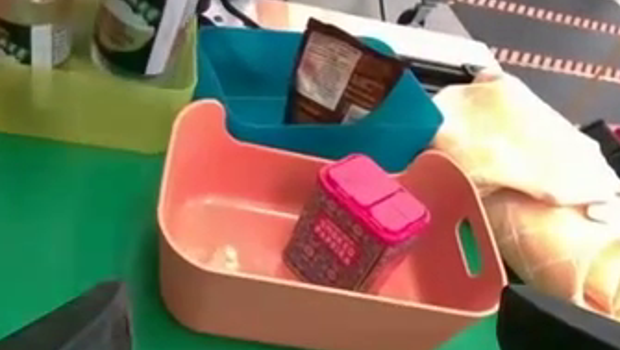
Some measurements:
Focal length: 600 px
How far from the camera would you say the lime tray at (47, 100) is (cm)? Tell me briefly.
About 40.3 cm from the camera.
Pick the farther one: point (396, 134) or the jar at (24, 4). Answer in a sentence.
I think point (396, 134).
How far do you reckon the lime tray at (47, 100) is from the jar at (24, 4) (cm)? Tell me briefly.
Approximately 6.8 cm.
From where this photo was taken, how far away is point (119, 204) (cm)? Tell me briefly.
Close to 40.9 cm.
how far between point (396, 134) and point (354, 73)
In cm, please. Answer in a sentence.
It comes to 5.9 cm.
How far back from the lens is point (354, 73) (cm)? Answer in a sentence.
Point (354, 73) sits about 47.4 cm away.
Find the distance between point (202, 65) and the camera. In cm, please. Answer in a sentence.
It's roughly 45.2 cm from the lens.
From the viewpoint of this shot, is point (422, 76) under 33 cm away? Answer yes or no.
no
